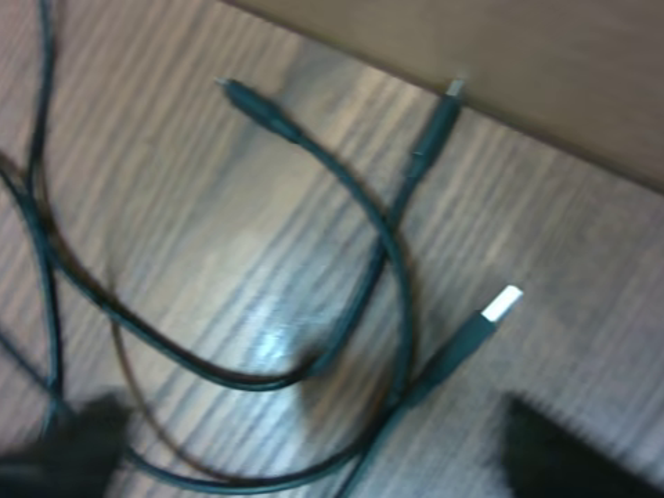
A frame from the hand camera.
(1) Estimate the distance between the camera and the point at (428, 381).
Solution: 15.0cm
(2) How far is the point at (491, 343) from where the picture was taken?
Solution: 14.9cm
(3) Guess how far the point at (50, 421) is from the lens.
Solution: 17.9cm
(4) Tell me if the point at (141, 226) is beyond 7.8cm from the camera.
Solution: yes
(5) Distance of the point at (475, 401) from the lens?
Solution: 14.9cm
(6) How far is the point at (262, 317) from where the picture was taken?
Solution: 16.5cm
